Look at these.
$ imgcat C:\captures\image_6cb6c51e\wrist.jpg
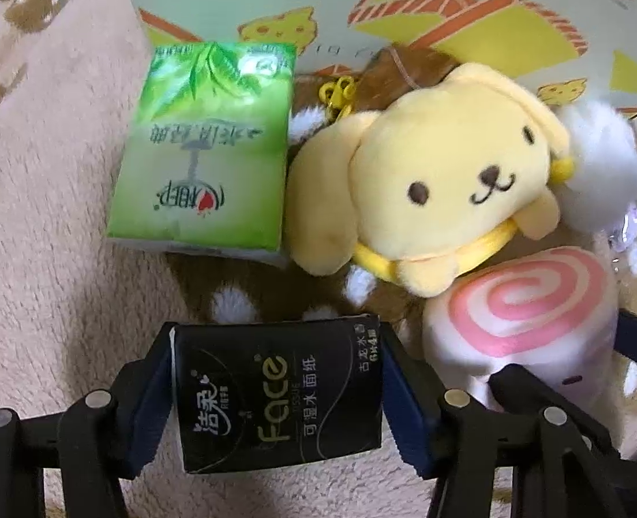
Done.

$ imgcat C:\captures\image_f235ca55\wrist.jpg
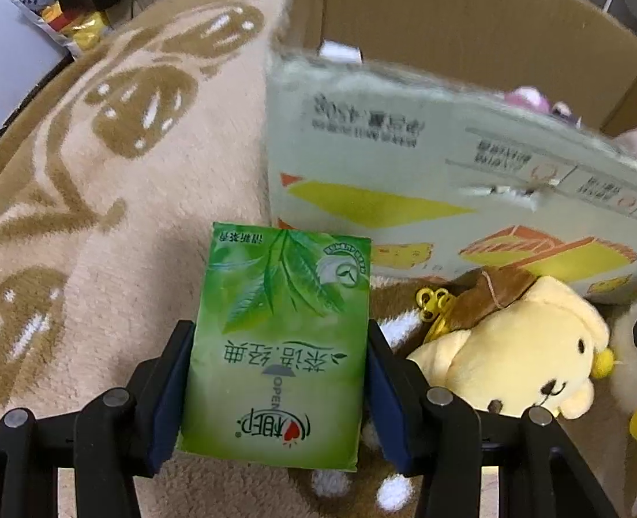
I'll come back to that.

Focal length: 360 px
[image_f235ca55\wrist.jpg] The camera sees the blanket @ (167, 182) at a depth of 0.183 m.
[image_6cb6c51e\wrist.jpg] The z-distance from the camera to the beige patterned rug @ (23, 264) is 0.111 m.
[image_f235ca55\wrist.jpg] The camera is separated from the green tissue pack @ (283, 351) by 0.098 m.
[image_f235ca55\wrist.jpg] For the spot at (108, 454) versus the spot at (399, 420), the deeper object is the spot at (399, 420).
